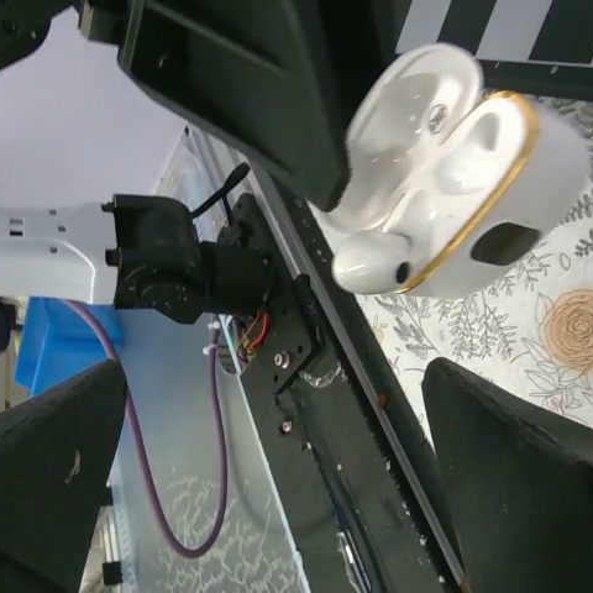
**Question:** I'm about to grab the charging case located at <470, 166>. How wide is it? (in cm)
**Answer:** 5.1 cm

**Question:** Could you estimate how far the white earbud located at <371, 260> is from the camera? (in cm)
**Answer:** 12.2 cm

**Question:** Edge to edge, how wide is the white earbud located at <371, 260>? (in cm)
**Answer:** 1.8 cm

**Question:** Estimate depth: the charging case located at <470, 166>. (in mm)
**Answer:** 117 mm

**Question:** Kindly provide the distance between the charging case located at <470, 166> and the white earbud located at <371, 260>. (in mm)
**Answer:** 29 mm

